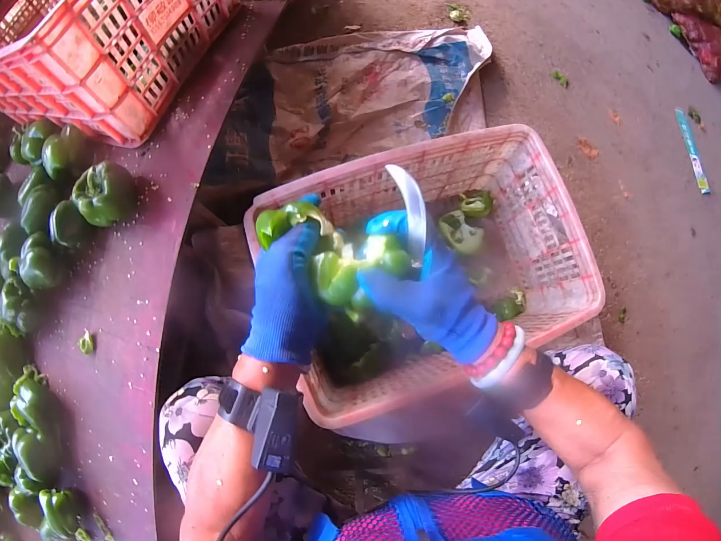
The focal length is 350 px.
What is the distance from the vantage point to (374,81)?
33.51 inches

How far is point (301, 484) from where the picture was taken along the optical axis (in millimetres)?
342

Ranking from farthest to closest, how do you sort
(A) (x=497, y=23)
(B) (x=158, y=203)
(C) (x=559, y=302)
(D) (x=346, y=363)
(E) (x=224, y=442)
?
(A) (x=497, y=23)
(D) (x=346, y=363)
(C) (x=559, y=302)
(B) (x=158, y=203)
(E) (x=224, y=442)

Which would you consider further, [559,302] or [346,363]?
[346,363]

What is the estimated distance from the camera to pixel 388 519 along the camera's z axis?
25.3 centimetres

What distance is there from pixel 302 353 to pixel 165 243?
0.26 m

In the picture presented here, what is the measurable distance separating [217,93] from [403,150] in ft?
1.00

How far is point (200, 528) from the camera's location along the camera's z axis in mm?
217

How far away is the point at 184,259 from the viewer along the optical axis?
0.68m

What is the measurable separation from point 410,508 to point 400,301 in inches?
7.42

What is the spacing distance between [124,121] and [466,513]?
613mm

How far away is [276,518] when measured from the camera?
29.7 cm

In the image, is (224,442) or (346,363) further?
(346,363)

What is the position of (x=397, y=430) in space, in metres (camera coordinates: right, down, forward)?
(0.078, 0.350, 0.713)

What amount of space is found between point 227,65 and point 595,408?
0.66m

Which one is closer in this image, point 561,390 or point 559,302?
point 561,390

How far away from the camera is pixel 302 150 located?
797mm

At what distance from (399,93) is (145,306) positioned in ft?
2.52

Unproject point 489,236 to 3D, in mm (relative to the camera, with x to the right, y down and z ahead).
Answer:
(287, -78, 753)

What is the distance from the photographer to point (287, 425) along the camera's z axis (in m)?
0.24

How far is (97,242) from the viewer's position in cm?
42.2

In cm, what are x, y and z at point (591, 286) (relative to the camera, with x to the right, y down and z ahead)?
(38.8, 2.3, 50.4)

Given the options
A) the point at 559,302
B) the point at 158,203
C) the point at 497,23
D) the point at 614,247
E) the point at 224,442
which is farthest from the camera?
the point at 497,23
